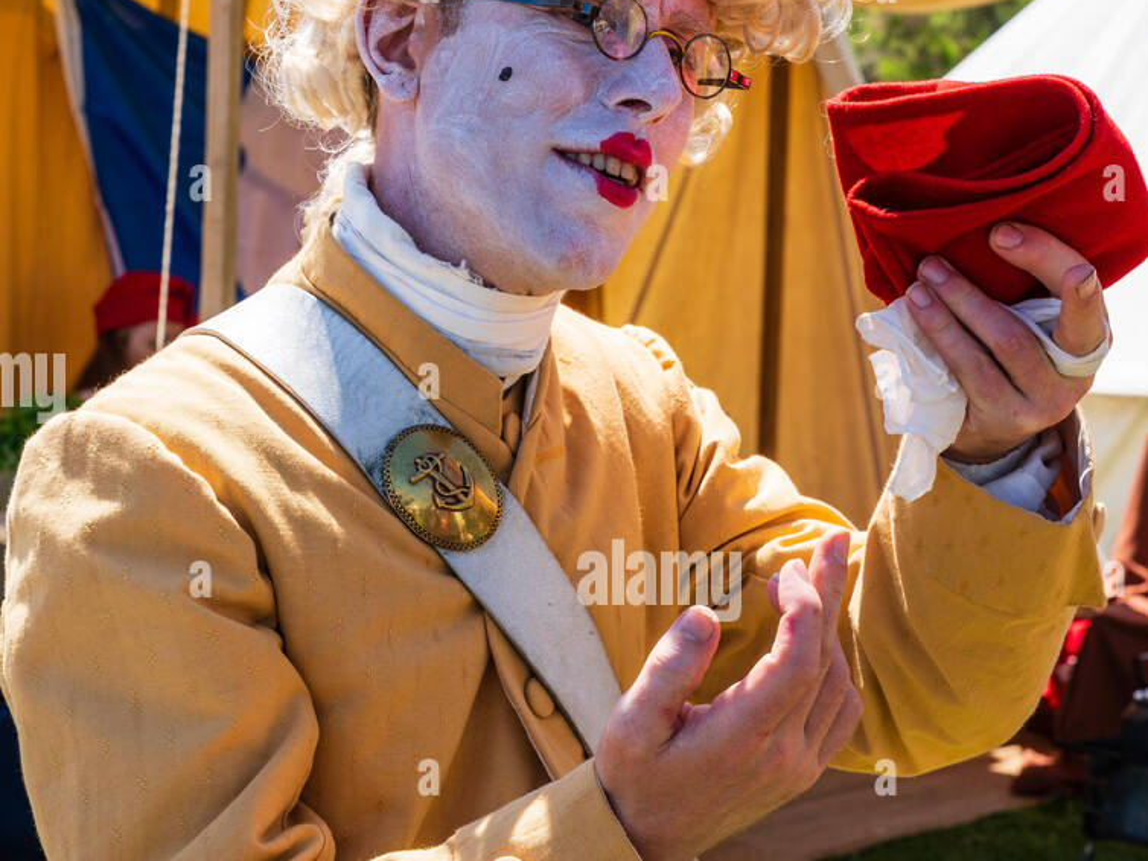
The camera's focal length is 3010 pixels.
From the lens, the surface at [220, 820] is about 130.5 cm away.
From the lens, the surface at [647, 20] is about 147.4 cm away.
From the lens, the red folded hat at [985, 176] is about 143.9 cm away.
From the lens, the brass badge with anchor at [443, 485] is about 145.2 cm away.
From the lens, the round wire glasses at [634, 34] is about 146.6 cm away.
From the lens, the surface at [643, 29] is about 147.1 cm away.
